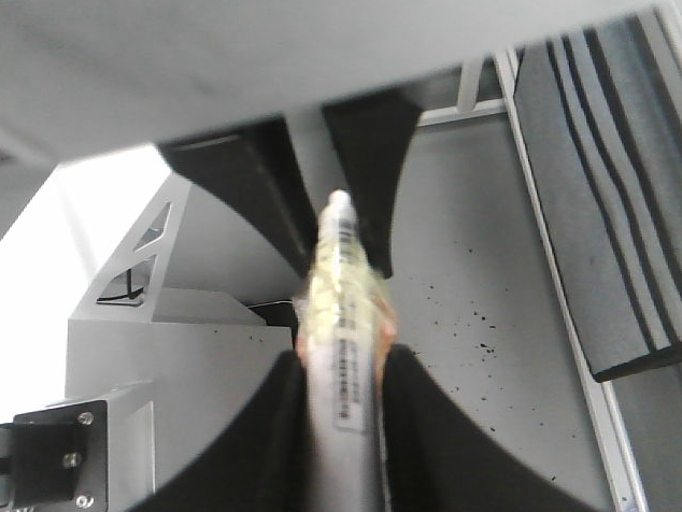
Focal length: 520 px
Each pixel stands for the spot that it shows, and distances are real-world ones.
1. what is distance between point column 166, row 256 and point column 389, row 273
14.7 in.
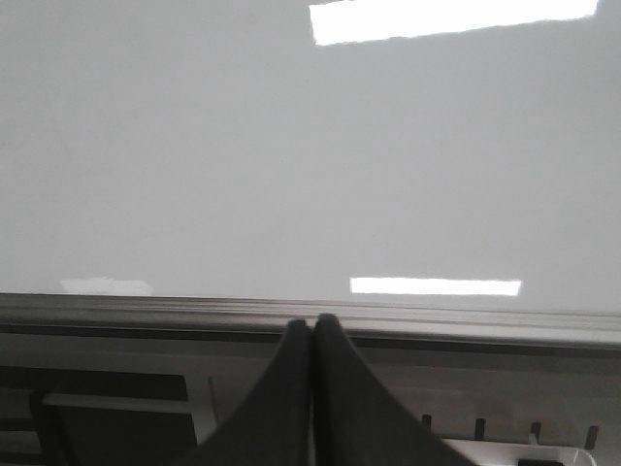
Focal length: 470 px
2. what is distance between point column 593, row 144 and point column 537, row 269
3.3 in.
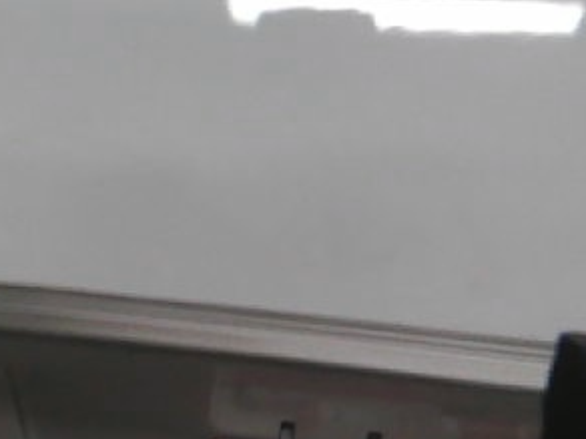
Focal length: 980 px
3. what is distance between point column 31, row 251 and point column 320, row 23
5.3 in.
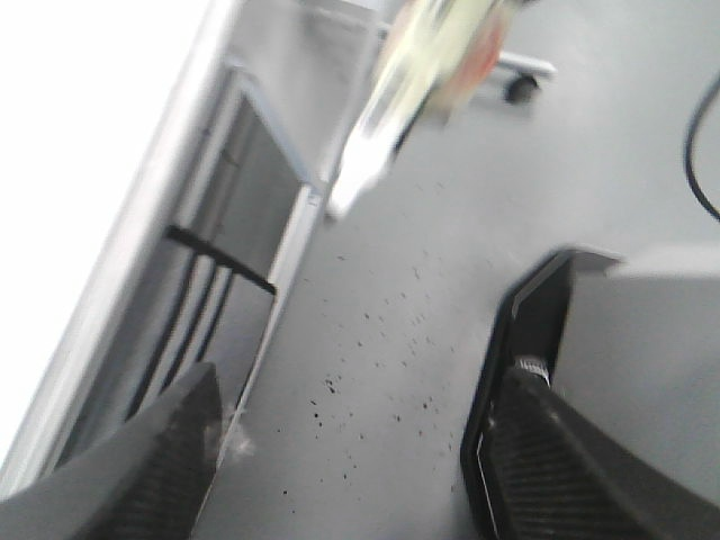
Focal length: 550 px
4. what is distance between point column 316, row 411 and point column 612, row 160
29.6 in.
